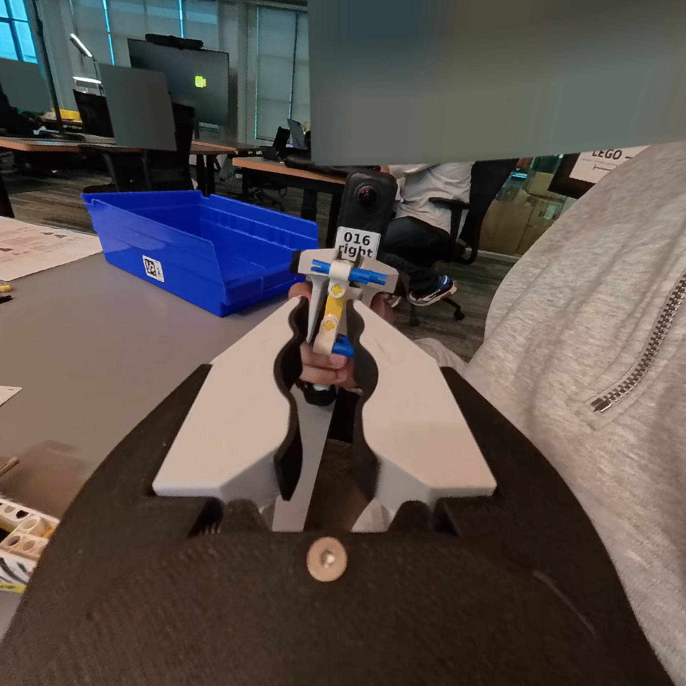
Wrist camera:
From where this photo was taken, how far away is the surface at (x=475, y=229)? I need it in inches. Leave out the unit. Answer: 77.5
Which one is more in the foreground, the surface at (x=459, y=292) or the surface at (x=35, y=513)? Answer: surface at (x=35, y=513)
Report the depth value at the surface at (x=370, y=378). I need it in inches. Leave out the unit. Answer: 4.0
Which object has the greater depth, the surface at (x=648, y=592) or the surface at (x=52, y=141)? Answer: surface at (x=52, y=141)
What's the z-distance of the surface at (x=366, y=296) from the camera? I need it in inches. Leave out the unit. Answer: 7.6
How much is the distance from the surface at (x=52, y=141) to the surface at (x=366, y=296)? I need it in inches. Leave out the unit. Answer: 102.0
